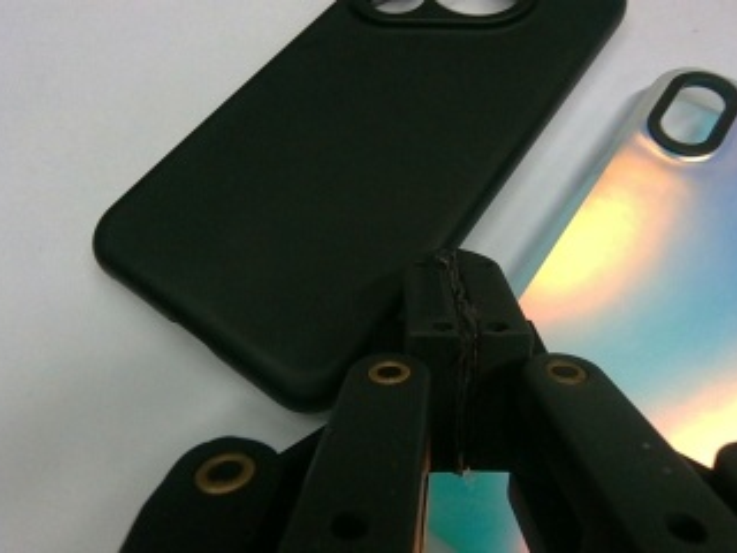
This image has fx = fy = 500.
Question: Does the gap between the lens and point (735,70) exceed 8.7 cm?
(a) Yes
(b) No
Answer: a

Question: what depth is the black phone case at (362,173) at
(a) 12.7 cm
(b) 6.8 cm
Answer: a

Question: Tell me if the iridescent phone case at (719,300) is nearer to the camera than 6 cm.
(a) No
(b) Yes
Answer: a

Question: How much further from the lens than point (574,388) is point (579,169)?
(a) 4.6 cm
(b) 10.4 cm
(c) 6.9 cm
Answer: c

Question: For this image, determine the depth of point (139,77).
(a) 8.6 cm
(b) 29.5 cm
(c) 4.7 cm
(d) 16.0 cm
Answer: d

